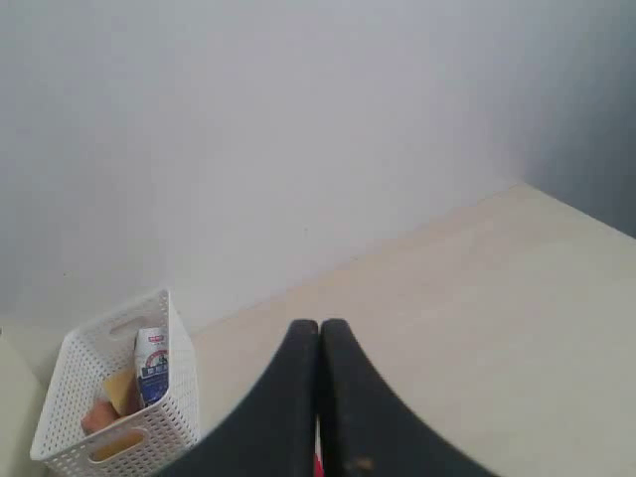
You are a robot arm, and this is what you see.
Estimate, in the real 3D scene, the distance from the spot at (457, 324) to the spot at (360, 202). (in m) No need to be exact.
0.22 meters
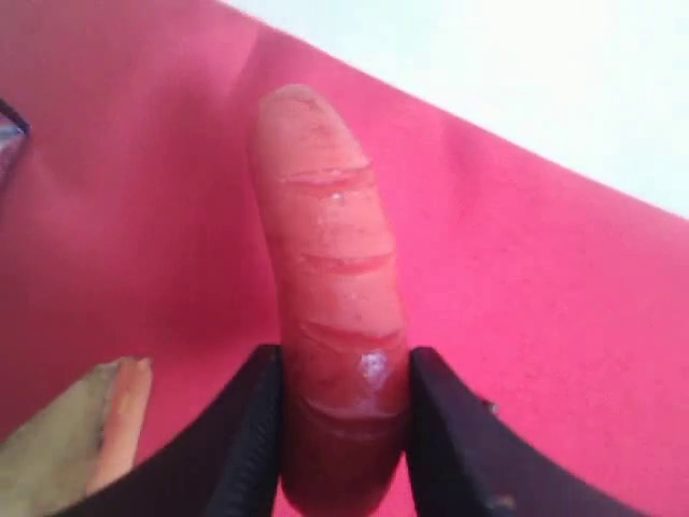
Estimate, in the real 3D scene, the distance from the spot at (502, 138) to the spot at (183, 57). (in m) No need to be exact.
0.10 meters
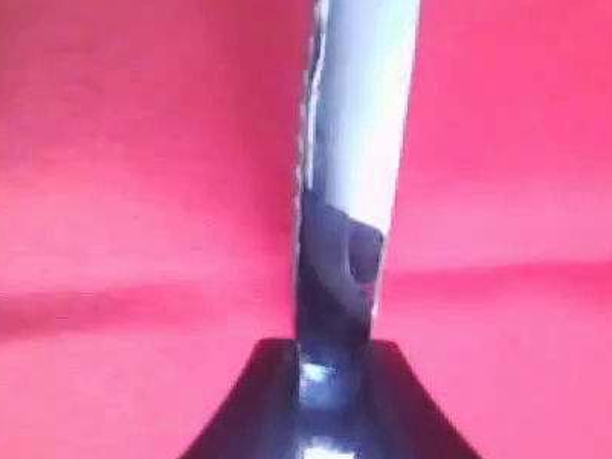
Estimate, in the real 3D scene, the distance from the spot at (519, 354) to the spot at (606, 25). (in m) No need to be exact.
0.07 meters
